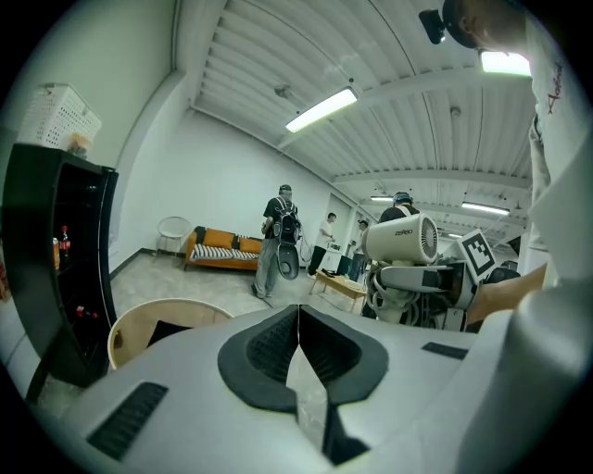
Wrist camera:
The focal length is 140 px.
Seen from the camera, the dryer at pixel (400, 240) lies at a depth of 17 centimeters.
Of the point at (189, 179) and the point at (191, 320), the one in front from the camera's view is the point at (191, 320).
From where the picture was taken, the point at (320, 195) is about 398 centimeters away.
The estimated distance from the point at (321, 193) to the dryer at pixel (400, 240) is 406 centimeters.
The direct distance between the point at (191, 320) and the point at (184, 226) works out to 214 centimeters.
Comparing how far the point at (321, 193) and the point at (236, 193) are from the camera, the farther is the point at (321, 193).
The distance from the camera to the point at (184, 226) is 209 centimeters.
